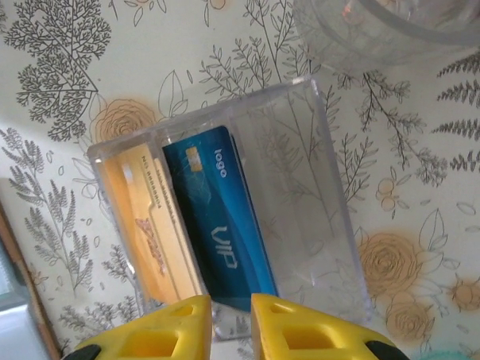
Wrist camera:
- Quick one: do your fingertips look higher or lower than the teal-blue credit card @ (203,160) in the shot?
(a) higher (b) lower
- (b)
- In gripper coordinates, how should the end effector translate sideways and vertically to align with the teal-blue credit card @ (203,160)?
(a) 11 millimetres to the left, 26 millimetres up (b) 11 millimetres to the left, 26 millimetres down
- (a)
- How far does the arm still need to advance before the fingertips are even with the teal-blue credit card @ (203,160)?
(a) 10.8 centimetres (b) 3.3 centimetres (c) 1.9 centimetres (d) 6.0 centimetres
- (d)
